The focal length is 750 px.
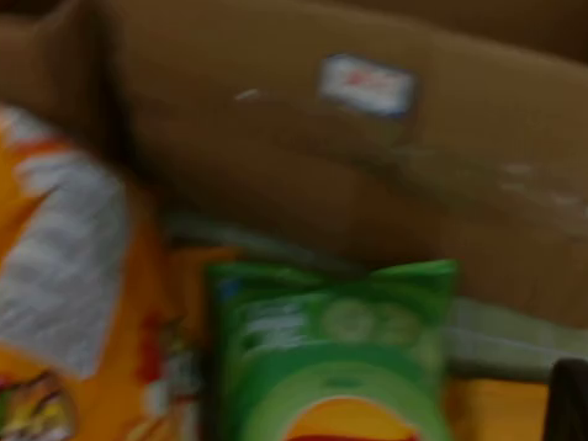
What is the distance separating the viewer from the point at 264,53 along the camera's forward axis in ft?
1.071

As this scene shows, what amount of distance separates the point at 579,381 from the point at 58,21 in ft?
0.976

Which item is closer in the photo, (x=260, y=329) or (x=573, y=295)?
(x=260, y=329)

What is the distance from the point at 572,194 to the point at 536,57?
0.257ft

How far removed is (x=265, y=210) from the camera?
17.19 inches

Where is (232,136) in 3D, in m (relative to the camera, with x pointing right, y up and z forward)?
(-0.032, 0.044, 0.386)

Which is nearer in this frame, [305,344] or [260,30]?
[260,30]

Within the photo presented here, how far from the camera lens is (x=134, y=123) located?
40.6 centimetres

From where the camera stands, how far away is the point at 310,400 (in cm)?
33.6

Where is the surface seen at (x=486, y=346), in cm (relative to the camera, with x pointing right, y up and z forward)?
(10.9, -7.2, 42.6)

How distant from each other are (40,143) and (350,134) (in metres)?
0.141

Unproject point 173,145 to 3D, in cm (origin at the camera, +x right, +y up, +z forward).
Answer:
(-6.6, 4.1, 41.2)

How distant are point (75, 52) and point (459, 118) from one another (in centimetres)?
18.3

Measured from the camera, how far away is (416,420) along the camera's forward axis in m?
0.331

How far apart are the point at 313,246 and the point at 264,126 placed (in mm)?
107

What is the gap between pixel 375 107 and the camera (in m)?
0.333

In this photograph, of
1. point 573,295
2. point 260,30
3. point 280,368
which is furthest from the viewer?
point 573,295

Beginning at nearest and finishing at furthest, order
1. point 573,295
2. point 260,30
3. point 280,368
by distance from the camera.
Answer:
point 260,30 < point 280,368 < point 573,295

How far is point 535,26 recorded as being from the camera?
511mm

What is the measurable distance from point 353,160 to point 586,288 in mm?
145

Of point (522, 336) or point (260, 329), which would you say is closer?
point (260, 329)

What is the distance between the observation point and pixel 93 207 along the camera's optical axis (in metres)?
0.329

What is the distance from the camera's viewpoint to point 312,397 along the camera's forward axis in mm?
337
